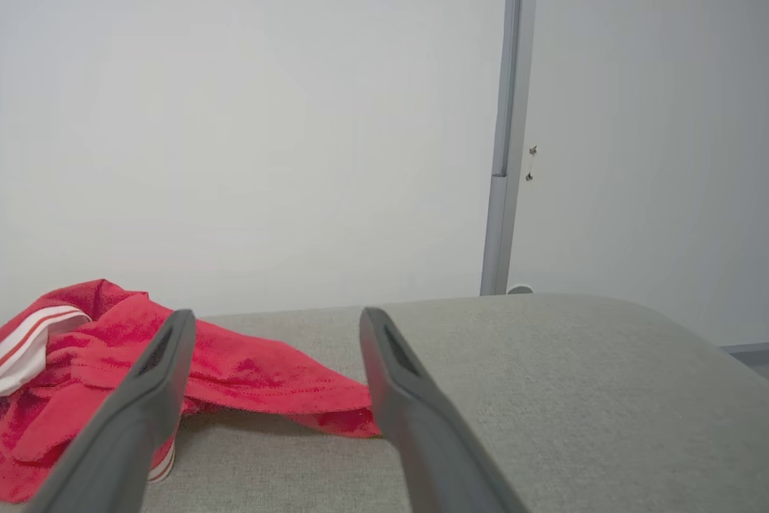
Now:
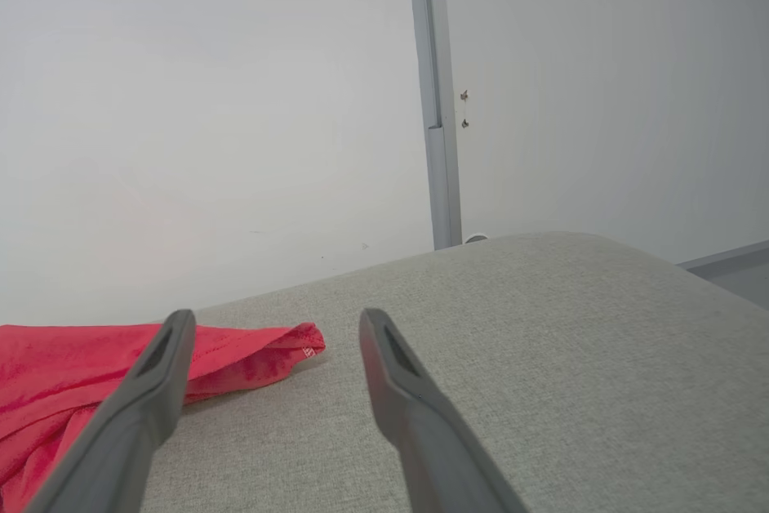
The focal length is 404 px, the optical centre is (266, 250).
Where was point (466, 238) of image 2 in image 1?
[510, 289]
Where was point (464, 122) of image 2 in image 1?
[529, 176]
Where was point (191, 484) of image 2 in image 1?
[252, 476]
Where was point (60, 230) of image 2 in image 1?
[127, 217]
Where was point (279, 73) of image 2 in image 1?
[360, 104]
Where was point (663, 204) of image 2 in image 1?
[713, 287]
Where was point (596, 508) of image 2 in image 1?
out of view
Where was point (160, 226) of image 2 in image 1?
[221, 228]
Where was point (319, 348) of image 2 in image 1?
hidden
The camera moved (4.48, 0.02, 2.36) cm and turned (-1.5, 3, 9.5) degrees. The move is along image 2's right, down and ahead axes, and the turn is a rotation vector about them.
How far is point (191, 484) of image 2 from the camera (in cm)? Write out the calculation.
Same point in image 1: (252, 476)
Lens distortion: small
Without the rotation = (252, 476) rotated by (1.5, -3, -9.5) degrees = (267, 463)
Disparity in x = 267 − 191 = 76 px
Pixels from centre = 267 − 266 = 1 px
Depth = (focal length × move right − pixels from centre × move ahead) ÷ disparity = (404 × 4.48 − 1 × 2.36) ÷ 76 = (1809.92 − 2.36) ÷ 76 = 1807.56 ÷ 76 = 23.8 cm
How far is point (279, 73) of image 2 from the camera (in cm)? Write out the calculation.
Same point in image 1: (360, 104)
Lens distortion: small
Without the rotation = (360, 104) rotated by (1.5, -3, -9.5) degrees = (313, 82)
Disparity in x = 313 − 279 = 34 px
Pixels from centre = 313 − 266 = 47 px
Depth = (focal length × move right − pixels from centre × move ahead) ÷ disparity = (404 × 4.48 − 47 × 2.36) ÷ 34 = (1809.92 − 110.92) ÷ 34 = 1699 ÷ 34 = 50.0 cm
